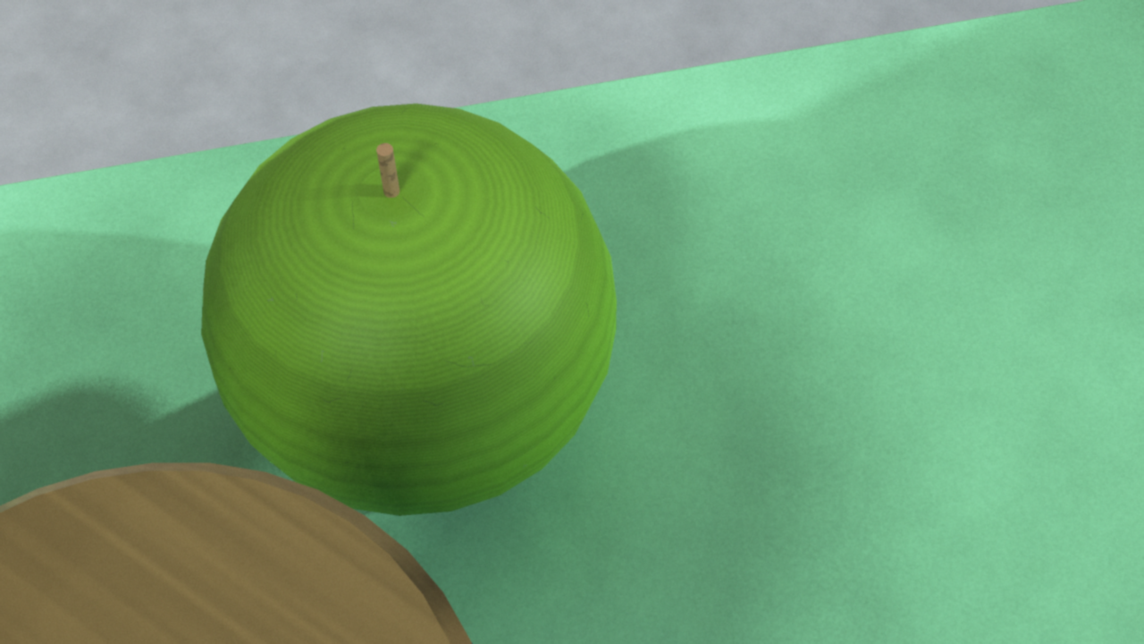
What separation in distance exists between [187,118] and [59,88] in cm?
12.8

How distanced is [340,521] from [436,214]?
0.352 feet

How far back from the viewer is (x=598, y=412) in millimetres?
312

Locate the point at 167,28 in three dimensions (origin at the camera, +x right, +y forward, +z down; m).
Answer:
(-0.379, 1.564, -0.275)

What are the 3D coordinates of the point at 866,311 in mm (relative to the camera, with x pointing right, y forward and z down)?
(57, 324, -2)

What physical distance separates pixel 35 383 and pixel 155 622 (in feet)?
0.588

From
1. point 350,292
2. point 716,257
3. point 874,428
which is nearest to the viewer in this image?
point 350,292

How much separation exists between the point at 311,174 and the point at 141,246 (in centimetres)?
8.5

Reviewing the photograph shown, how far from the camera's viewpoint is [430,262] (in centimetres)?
25.4

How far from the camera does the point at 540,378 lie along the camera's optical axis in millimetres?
262

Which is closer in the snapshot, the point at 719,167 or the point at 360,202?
the point at 360,202

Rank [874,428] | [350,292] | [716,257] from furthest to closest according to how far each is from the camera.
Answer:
[716,257] → [874,428] → [350,292]

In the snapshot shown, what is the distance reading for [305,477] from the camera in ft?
0.890

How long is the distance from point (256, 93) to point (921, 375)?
4.170 feet

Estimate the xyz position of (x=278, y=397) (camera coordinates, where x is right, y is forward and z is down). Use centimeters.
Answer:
(-4.6, 26.0, 1.2)

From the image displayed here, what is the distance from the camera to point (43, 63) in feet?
5.057

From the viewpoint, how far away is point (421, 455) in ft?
0.855

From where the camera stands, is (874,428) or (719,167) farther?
(719,167)

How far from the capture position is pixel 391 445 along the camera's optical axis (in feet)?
0.848

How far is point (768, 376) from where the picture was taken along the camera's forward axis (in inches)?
12.45

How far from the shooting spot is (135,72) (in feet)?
5.032

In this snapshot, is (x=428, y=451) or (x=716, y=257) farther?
(x=716, y=257)

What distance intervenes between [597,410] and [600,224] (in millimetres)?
44
